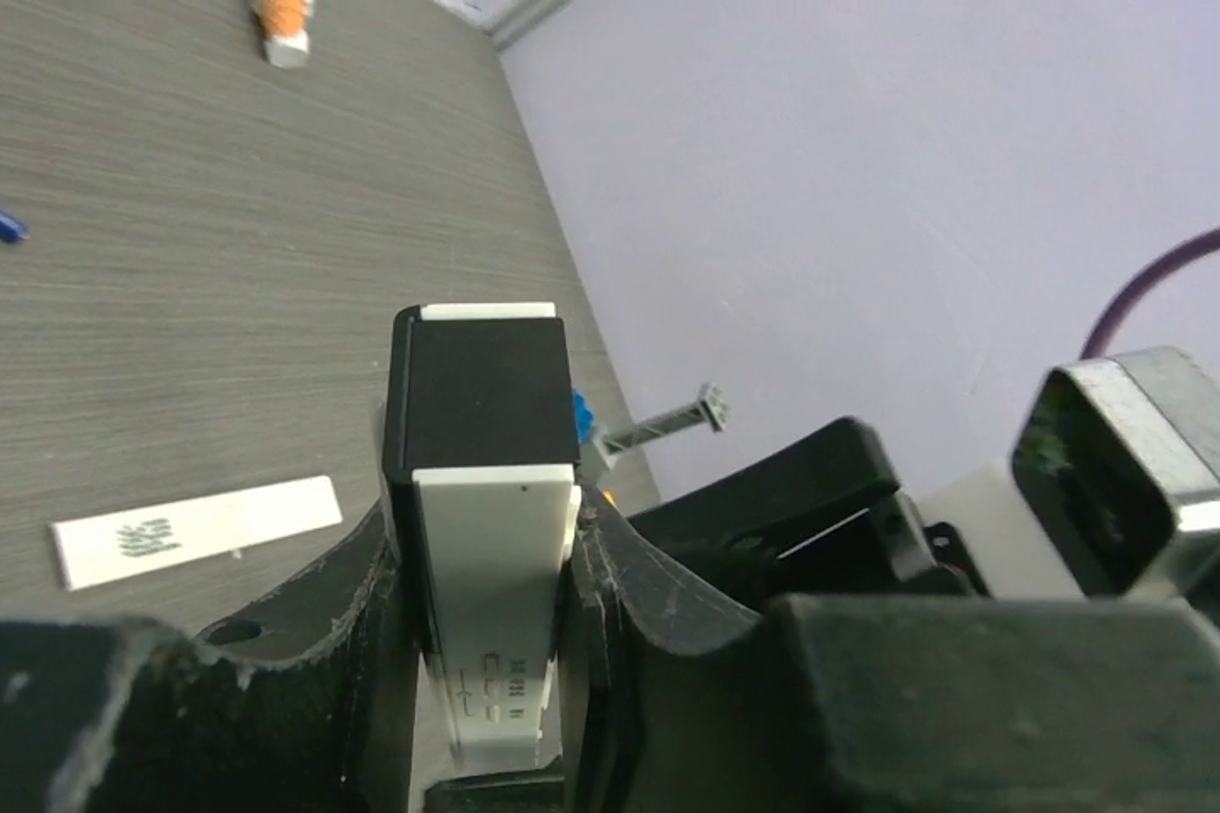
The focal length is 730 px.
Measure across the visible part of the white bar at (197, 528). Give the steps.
True size ≈ 2.7 cm
Edge pixels: (191, 500), (204, 556)
Size in the image = √((204 - 191)² + (556 - 500)²) = 57 px
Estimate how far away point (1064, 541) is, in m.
0.168
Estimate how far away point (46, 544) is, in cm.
29.4
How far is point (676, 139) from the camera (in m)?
0.793
